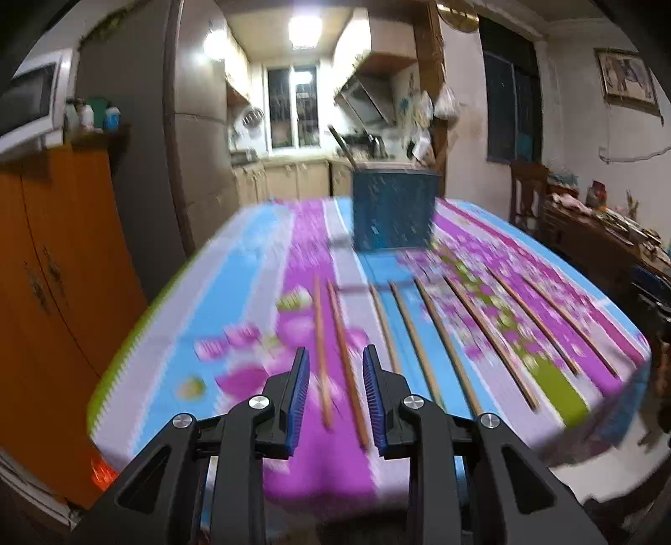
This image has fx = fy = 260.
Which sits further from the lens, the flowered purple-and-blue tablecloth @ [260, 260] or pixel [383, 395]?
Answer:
Comparing pixel [383, 395] with the flowered purple-and-blue tablecloth @ [260, 260], the object at greater depth is the flowered purple-and-blue tablecloth @ [260, 260].
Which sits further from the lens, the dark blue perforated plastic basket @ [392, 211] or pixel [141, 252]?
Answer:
Comparing pixel [141, 252] with the dark blue perforated plastic basket @ [392, 211], the object at greater depth is pixel [141, 252].
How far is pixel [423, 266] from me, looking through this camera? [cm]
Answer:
The range from the camera to pixel [423, 266] is 38.5 cm.
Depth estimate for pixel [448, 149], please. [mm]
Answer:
Pixel [448, 149] appears at a camera distance of 1379 mm.
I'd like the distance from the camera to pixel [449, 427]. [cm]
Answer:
From the lens, pixel [449, 427] is about 6.3 cm away.
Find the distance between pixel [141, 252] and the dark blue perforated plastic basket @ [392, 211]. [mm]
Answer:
The direct distance between pixel [141, 252] and the dark blue perforated plastic basket @ [392, 211] works out to 960 mm.
